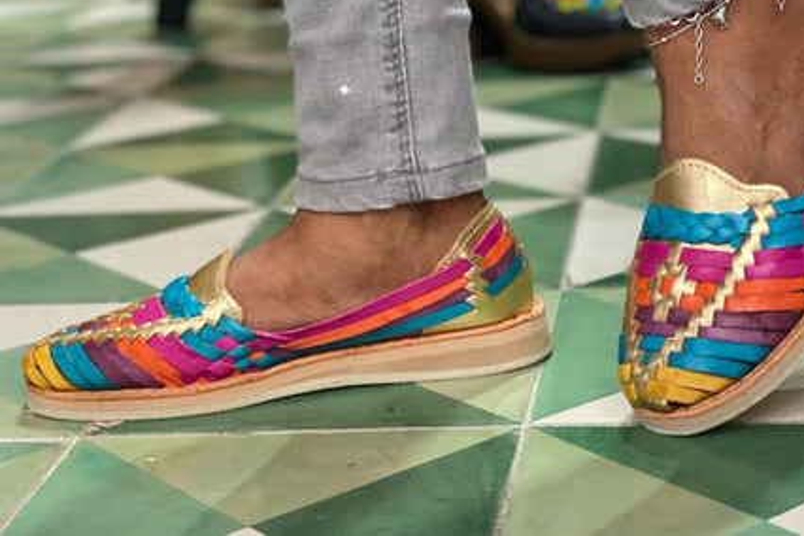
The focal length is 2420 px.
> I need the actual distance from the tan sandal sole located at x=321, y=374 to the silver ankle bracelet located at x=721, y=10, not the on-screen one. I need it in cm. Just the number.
27.3
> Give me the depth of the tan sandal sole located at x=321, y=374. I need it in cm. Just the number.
116.8
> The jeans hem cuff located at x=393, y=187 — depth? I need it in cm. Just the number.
113.6
